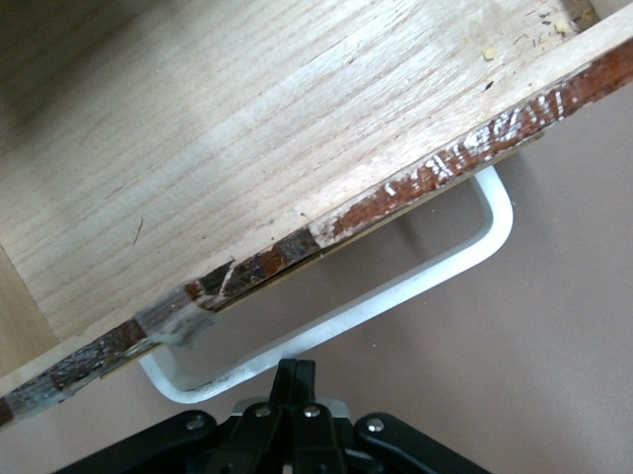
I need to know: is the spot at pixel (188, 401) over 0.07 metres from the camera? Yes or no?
Yes

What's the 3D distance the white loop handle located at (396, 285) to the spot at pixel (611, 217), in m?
Somewhere around 0.212 metres.

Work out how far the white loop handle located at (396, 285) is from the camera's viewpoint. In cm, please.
Estimated at 15.1 centimetres.

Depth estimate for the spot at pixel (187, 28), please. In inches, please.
It's 7.2 inches away.

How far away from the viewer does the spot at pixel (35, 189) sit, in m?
The camera is 0.207 metres from the spot at pixel (35, 189).

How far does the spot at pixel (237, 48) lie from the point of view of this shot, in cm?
Around 18.0 centimetres.

